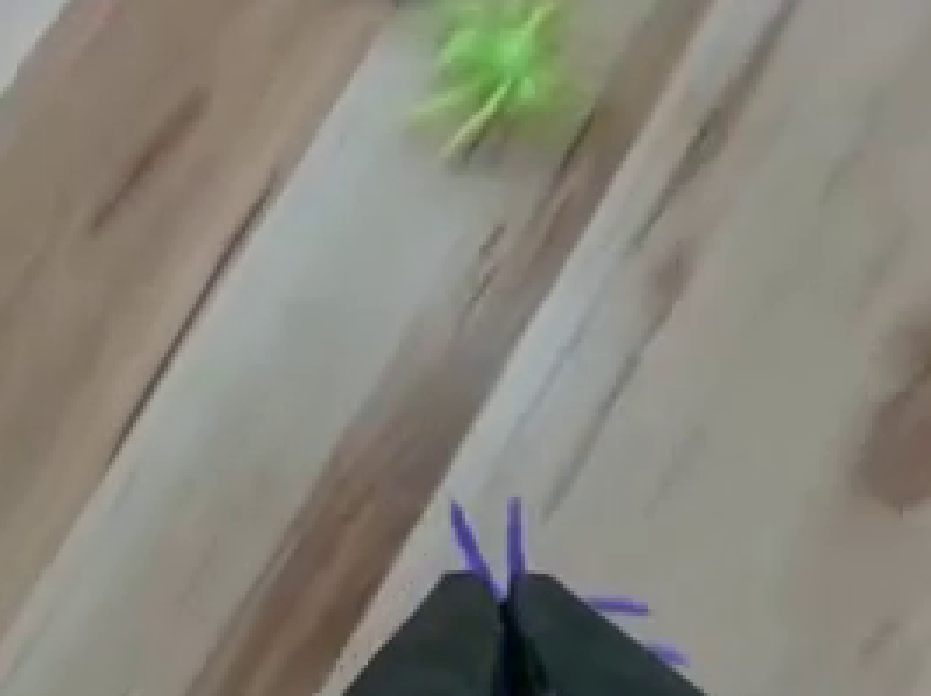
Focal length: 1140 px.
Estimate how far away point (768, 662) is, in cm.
17.8
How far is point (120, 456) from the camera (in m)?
0.170
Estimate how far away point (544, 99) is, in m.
0.184
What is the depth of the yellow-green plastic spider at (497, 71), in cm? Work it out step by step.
Physical span ≈ 2.0 cm
Opposite edges: (439, 71), (561, 71)
Span in pixels = 561 − 439 = 122 px
Depth = focal length × physical span / span in pixels = 1140 × 2.0 / 122 = 18.7 cm
